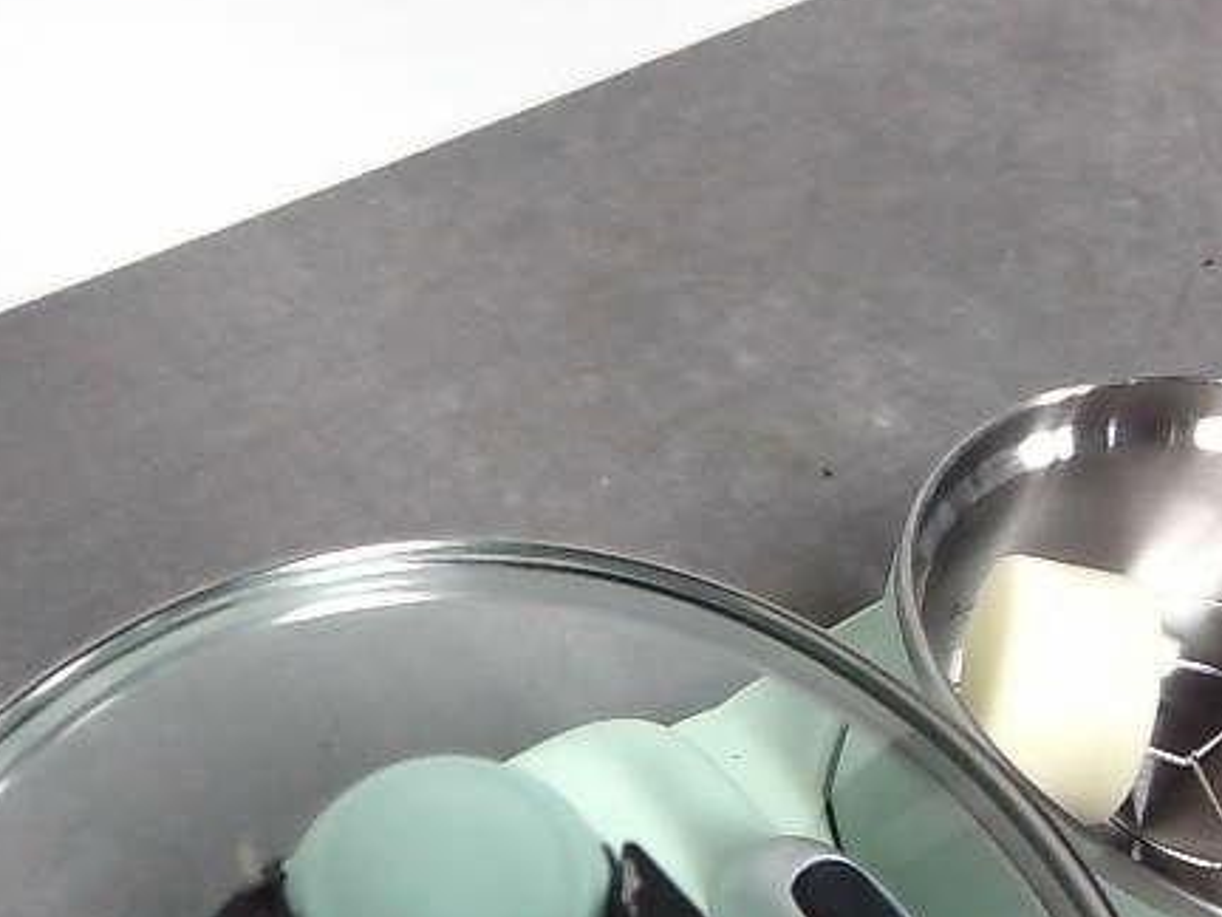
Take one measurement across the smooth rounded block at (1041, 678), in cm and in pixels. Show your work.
Real span ≈ 4.6 cm
Edges: (957, 650), (1155, 716)
Span in the image = √((1155 − 957)² + (716 − 650)²) = 209 px
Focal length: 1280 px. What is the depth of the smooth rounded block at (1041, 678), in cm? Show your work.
Distance = focal length × real span ÷ span in the image = 1280 × 4.6 ÷ 209 = 28.2 cm
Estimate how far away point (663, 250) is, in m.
0.591
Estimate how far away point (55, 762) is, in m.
0.173
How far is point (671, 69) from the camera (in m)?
0.690
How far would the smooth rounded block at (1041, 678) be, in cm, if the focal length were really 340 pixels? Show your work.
Distance = focal length × real span ÷ span in the image = 340 × 4.6 ÷ 209 = 7.5 cm
